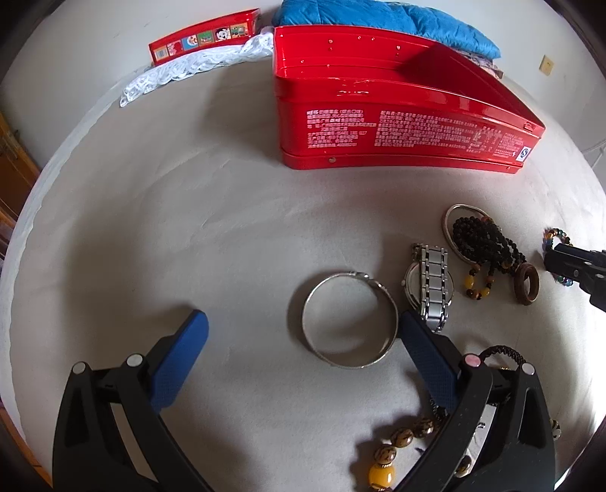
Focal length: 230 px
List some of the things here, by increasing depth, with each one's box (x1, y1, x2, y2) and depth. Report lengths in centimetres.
1. red metal box: [273, 25, 545, 173], 10.4 cm
2. silver wristwatch: [402, 243, 453, 332], 10.6 cm
3. black bead necklace: [453, 216, 526, 300], 11.2 cm
4. silver bangle bracelet: [301, 271, 399, 369], 11.8 cm

